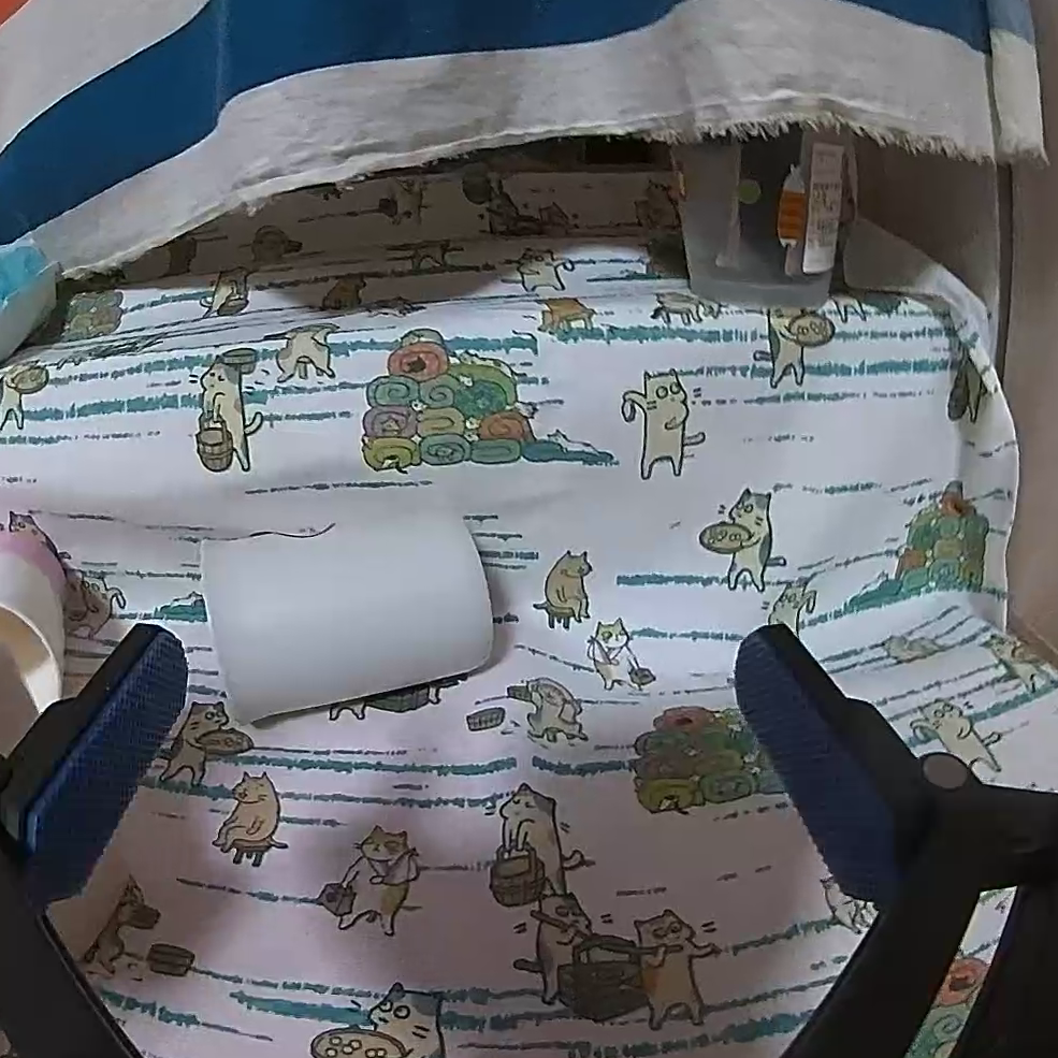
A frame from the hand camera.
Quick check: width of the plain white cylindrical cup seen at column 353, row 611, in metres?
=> Just about 0.071m.
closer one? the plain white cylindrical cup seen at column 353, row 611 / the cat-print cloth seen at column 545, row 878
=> Going with the cat-print cloth.
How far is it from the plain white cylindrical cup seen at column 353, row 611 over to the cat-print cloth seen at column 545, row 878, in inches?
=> Estimated: 4.8in.
